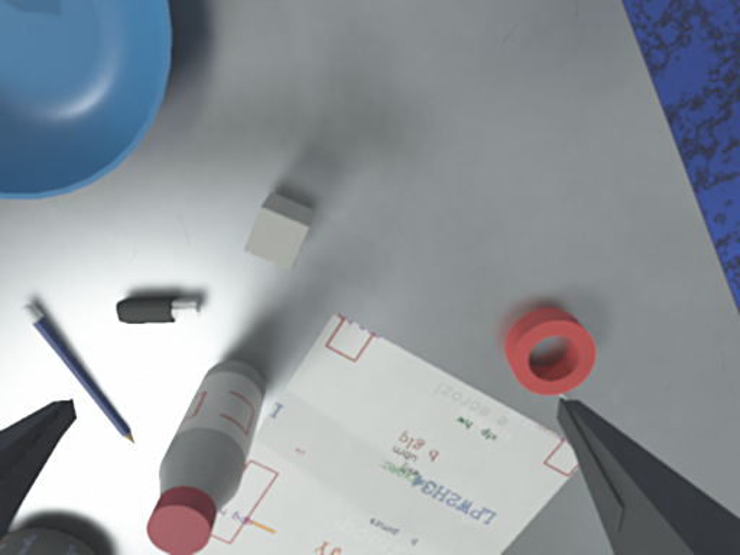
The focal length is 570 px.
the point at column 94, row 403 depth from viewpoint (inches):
15.1
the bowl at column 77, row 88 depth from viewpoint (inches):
12.2
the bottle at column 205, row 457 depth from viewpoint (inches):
11.3
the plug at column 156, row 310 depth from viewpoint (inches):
13.7
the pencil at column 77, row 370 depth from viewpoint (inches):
14.4
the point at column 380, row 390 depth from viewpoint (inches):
15.1
